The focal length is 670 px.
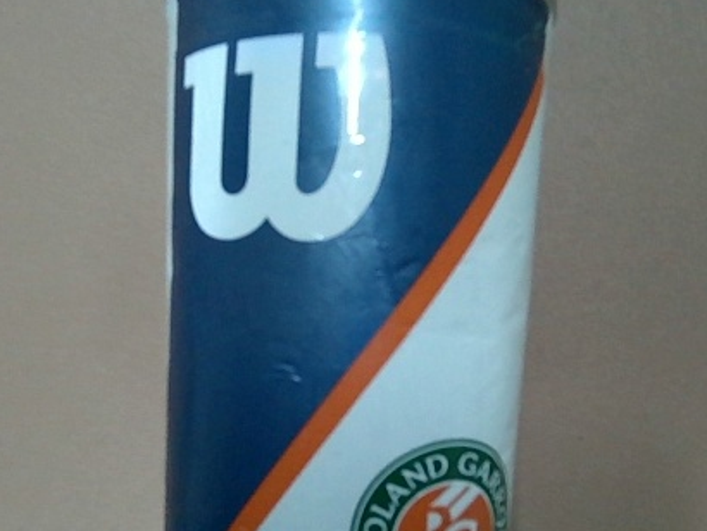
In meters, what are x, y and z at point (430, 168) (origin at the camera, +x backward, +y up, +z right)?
(-0.097, 0.014, 0.011)

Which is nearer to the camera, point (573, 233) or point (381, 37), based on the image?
point (381, 37)

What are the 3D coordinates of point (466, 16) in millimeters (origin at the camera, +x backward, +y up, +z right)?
(-97, 35, 16)

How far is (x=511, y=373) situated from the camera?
0.106 m

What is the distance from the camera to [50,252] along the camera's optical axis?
18.8 centimetres

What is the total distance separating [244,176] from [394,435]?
0.044 metres

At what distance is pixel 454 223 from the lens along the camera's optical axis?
9.9cm

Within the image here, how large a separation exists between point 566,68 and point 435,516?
127mm

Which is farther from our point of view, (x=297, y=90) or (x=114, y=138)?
(x=114, y=138)

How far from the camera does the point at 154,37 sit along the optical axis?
18.8cm

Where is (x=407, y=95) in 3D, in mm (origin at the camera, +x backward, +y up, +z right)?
(-96, 24, 8)

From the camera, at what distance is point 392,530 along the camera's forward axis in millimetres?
98

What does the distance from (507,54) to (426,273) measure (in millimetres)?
35

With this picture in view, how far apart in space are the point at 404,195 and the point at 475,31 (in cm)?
2.6

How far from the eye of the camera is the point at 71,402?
0.185 meters

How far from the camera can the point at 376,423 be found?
9.7 centimetres

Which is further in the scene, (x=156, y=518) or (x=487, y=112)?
(x=156, y=518)

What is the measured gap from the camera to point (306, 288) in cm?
9.7

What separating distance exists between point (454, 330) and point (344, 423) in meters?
0.021

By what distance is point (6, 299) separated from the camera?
188mm
